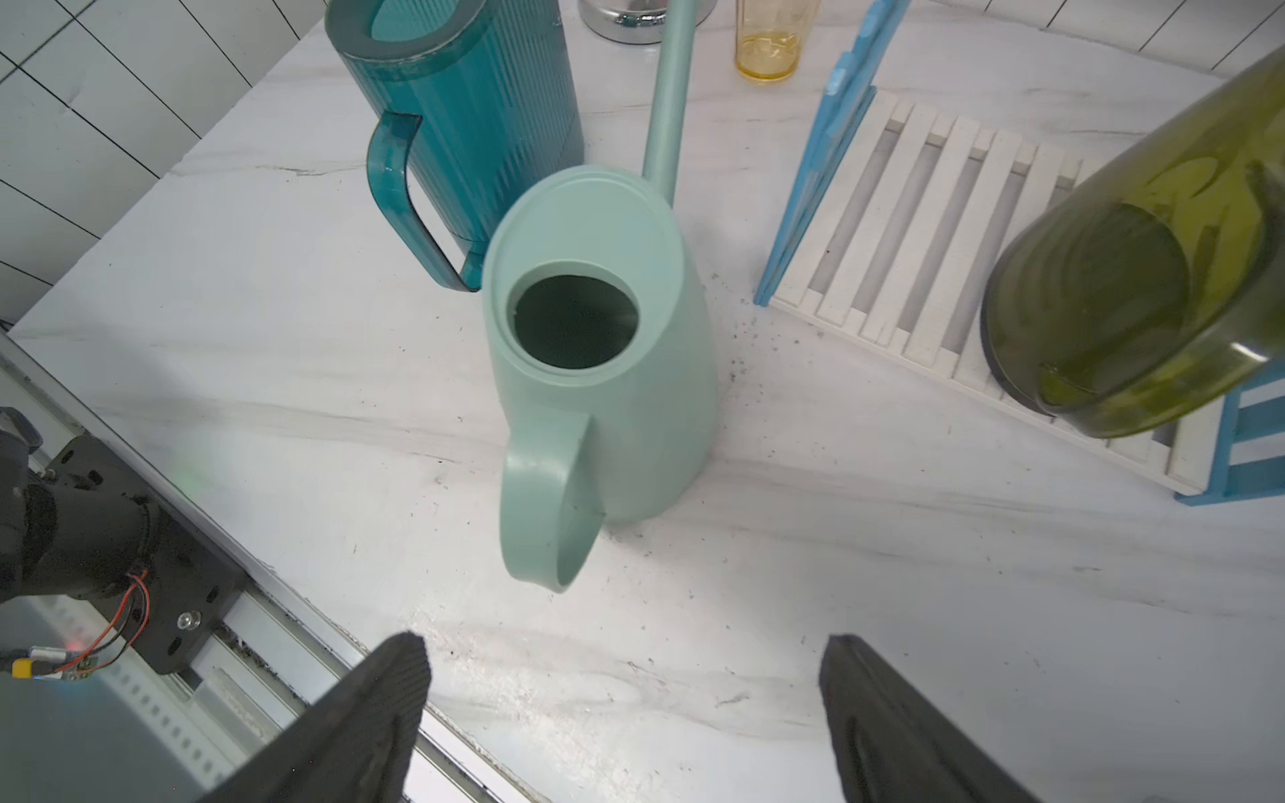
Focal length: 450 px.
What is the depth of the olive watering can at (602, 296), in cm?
18.0
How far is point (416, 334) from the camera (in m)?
0.374
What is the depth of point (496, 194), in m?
0.290
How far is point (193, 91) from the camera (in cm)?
47.6
